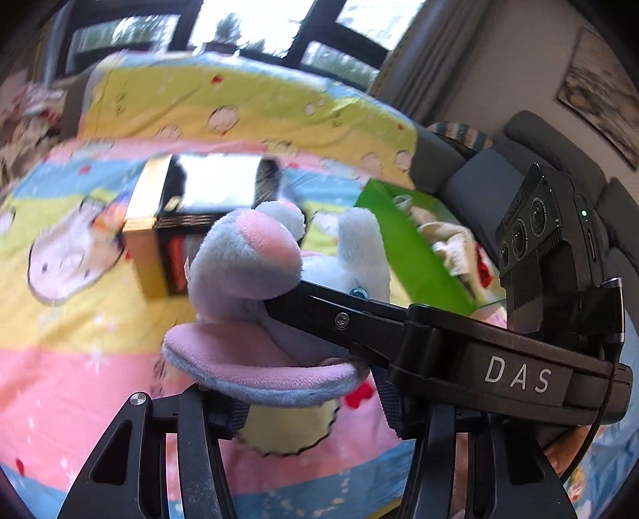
1. What distance separates the point at x=260, y=363 from the camera? Use a full sentence.
The camera depth at the point at x=260, y=363 is 80 millimeters.
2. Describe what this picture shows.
A black gripper marked DAS holds a grey and pink plush toy above a colourful cartoon-print cloth, with a green box, another box and a dark sofa behind it.
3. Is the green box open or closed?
The green box is open, with things visible inside it.
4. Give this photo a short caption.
Gripper holding a plush toy
5. Estimate how far the point at x=260, y=363 lies from pixel x=145, y=115 in the physical scene. Use a full sentence.
Between pixel x=145, y=115 and the point at x=260, y=363, the distance is 599 millimeters.
